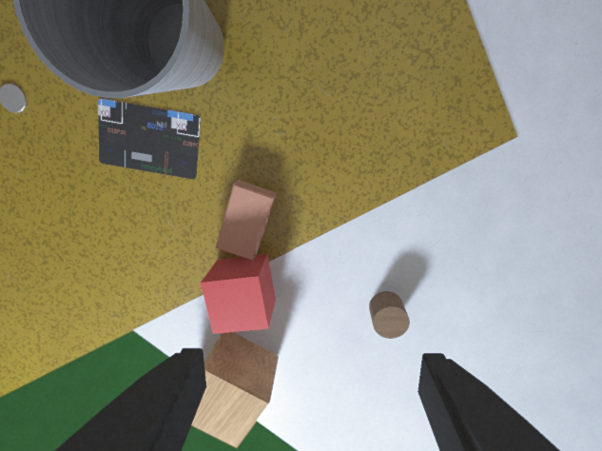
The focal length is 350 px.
Input: how far away is the block at pixel (245, 220) from the cup at pixel (124, 42)
(A) 12 inches (B) 23 inches (C) 6 inches (D) 46 inches
Output: (C) 6 inches
Input: distance camera the coin at pixel (12, 98)
(A) 4 inches (B) 7 inches (C) 12 inches
Output: (C) 12 inches
Input: Distance from pixel (108, 375) to pixel (234, 133)?
(A) 24 inches (B) 49 inches (C) 69 inches (D) 34 inches
Output: (A) 24 inches
Input: Pixel (556, 47) and pixel (74, 288): distance?
(A) 9 inches (B) 18 inches
Output: (B) 18 inches
Input: What's the camera's distance to the cylinder at pixel (388, 315)?
(A) 19 inches (B) 12 inches (C) 30 inches
Output: (B) 12 inches
Input: How far back from the lens is the cube at pixel (235, 387)?
(A) 6 inches (B) 12 inches
Output: (B) 12 inches
Input: Between the cube at pixel (235, 387) and the coin at pixel (12, 98), what's the distance?
(A) 7 inches (B) 4 inches (C) 12 inches
Output: (C) 12 inches
